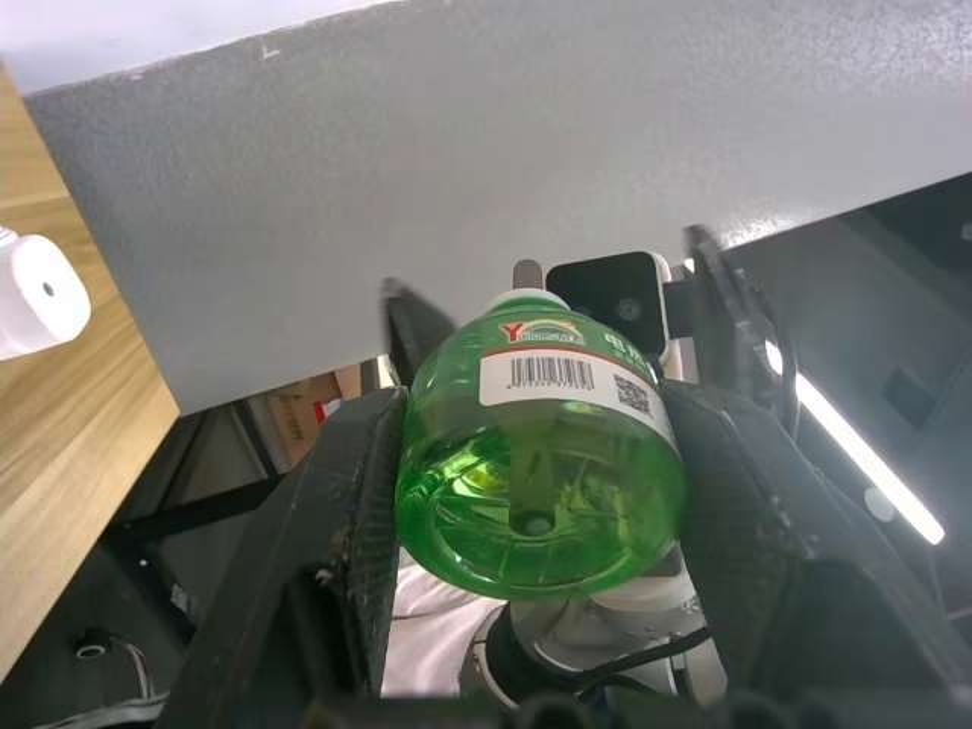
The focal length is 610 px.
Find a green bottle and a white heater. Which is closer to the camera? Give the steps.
Green bottle: at (541, 457), depth ~ 7.8 cm
White heater: at (37, 293), depth ~ 30.9 cm
Comparison: 7.8 < 30.9
Closer: green bottle
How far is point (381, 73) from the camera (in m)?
0.651
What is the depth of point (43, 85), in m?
0.601
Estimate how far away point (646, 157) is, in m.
0.773
